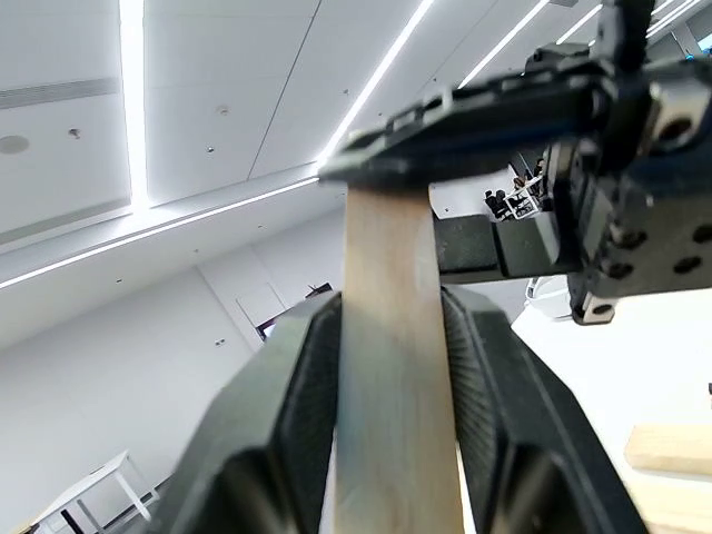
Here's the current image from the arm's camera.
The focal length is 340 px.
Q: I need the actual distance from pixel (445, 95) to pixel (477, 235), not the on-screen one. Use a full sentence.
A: Between pixel (445, 95) and pixel (477, 235), the distance is 2.7 in.
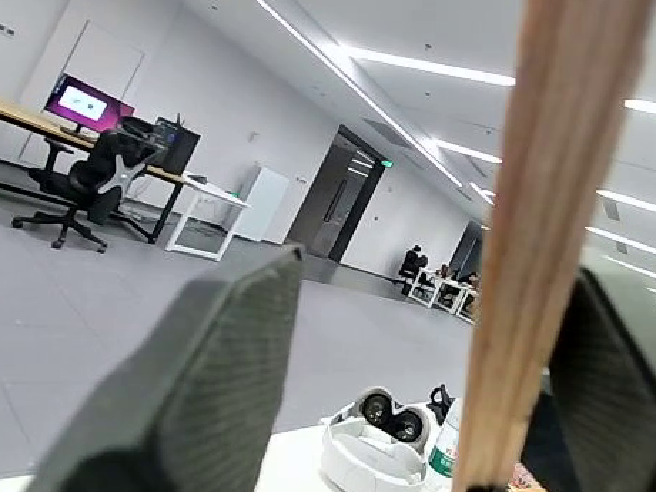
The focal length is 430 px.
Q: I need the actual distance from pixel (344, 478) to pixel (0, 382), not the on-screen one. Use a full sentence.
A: Between pixel (344, 478) and pixel (0, 382), the distance is 63.7 in.
